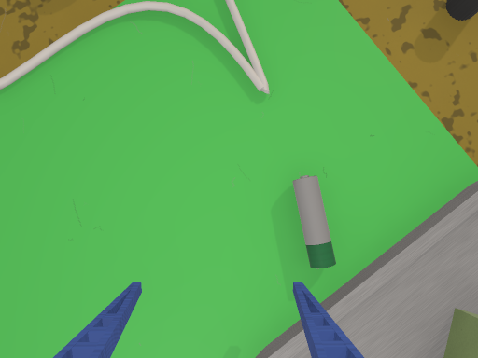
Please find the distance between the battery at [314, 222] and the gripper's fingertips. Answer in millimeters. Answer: About 61 millimeters.
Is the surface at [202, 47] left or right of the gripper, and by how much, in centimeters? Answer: Around 1.2 centimeters left.
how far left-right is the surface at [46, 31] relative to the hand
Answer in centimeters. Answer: 11.0 centimeters left, more or less.
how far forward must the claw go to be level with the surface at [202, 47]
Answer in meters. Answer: The surface at [202, 47]: 0.070 meters.
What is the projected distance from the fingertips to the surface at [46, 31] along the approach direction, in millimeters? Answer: It's 75 millimeters.
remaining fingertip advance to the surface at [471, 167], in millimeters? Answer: 44 millimeters forward.
